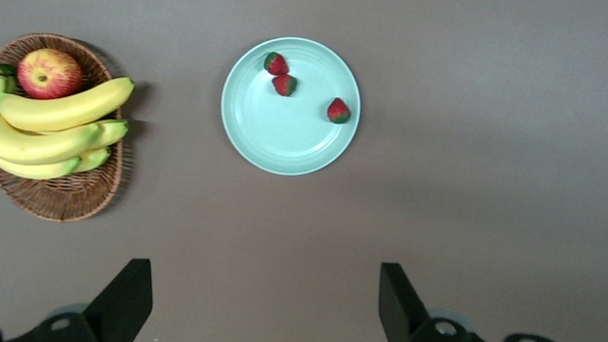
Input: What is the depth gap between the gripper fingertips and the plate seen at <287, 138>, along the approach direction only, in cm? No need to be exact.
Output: 42 centimetres.
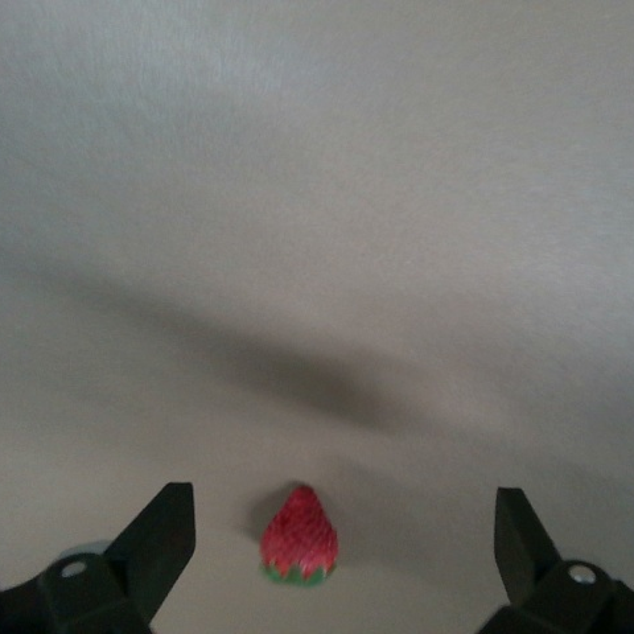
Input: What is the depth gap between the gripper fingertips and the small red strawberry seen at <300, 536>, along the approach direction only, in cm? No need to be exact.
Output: 4 centimetres.
